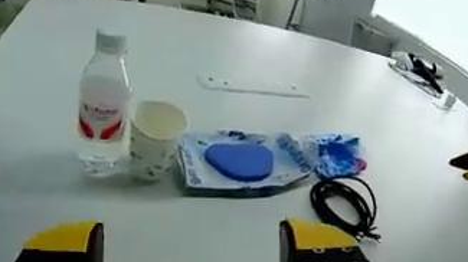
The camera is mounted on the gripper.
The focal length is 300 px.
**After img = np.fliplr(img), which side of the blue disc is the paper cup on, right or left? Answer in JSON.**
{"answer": "right"}

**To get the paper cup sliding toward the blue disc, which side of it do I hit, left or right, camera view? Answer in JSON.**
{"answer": "left"}

